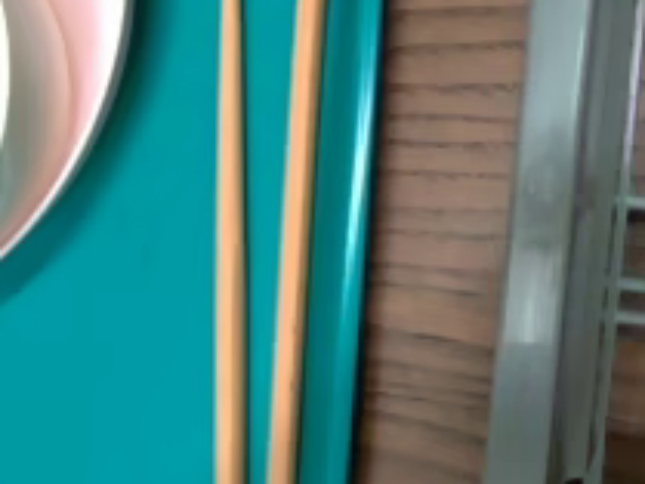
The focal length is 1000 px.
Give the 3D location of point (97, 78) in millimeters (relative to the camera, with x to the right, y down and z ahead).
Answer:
(-53, -40, 251)

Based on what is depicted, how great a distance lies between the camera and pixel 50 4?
0.267 meters

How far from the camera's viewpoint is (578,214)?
0.472 feet

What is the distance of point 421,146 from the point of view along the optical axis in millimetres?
248

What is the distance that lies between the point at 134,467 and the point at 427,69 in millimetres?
127

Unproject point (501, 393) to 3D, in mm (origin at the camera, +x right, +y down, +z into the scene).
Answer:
(26, 22, 144)

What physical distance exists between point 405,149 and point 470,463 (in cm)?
8.0

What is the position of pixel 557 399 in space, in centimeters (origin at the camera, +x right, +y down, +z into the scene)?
(3.5, 2.3, 14.4)

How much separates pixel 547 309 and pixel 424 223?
109 mm

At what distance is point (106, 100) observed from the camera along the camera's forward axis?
0.812 feet

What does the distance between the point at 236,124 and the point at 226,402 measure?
6.9 cm

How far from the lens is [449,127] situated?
24.6cm

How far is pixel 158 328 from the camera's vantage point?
0.268m

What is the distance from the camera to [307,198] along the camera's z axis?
0.250 metres

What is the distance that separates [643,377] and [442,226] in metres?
0.061

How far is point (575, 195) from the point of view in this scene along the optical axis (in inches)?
5.53

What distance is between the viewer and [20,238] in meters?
0.258
